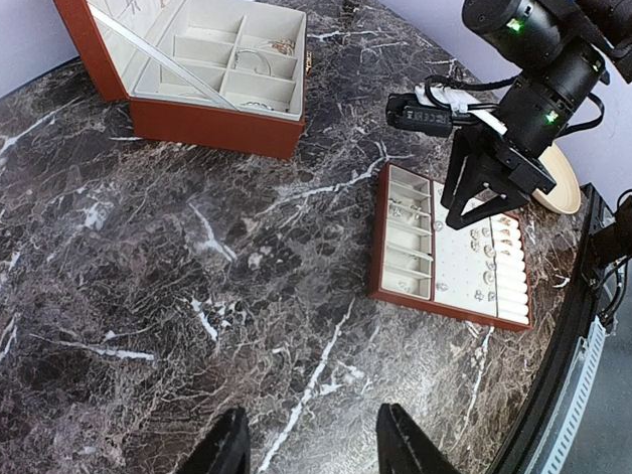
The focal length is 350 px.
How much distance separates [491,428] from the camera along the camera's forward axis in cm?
30.1

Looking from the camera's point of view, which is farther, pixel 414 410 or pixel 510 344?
pixel 510 344

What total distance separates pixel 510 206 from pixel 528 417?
0.850ft

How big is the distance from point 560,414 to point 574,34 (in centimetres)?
42.8

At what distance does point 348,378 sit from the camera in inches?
11.24

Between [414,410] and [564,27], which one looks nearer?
[564,27]

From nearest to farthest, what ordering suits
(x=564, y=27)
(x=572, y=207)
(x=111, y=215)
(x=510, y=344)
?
(x=564, y=27), (x=111, y=215), (x=510, y=344), (x=572, y=207)

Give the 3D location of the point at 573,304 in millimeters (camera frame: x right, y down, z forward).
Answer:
(393, 102, 420)

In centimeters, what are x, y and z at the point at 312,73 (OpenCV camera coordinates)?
(-0.4, -22.7, 44.7)

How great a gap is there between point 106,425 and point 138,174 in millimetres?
232

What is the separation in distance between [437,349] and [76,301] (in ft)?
1.12

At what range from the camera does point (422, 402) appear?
295 mm

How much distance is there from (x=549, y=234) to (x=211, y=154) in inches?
19.87

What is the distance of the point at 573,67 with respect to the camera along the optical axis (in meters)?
0.19

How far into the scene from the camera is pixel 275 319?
290mm

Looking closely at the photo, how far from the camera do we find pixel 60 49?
1.089 ft

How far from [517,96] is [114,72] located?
33.9 centimetres

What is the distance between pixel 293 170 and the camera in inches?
14.26

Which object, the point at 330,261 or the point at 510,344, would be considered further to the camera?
the point at 510,344

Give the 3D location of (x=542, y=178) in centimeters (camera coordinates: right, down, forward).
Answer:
(17.8, -4.6, 22.9)

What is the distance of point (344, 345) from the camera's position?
11.72 inches

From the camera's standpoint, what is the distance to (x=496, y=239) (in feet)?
1.26

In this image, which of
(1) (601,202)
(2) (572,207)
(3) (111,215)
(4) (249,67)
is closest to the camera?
(3) (111,215)
